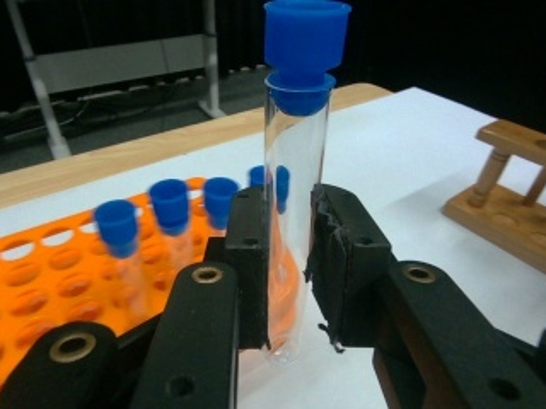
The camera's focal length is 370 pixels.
**closer one? the spot at pixel [505, 72] / the spot at pixel [164, 77]
Tell me briefly.**
The spot at pixel [505, 72] is nearer the lens.

**Guess how far the spot at pixel [70, 133] is from the lens. Tell me briefly.**
That's 164.1 centimetres.

**Let me know the depth of the spot at pixel [502, 19]. Tell me briefly.**
Looks like 91.9 centimetres.

**What depth does the camera see the spot at pixel [545, 314] at? Tell me briefly.**
It's roughly 26.2 centimetres from the lens.

**Report the depth value at the spot at pixel [96, 321]. Tell me briefly.**
It's about 17.8 centimetres away.

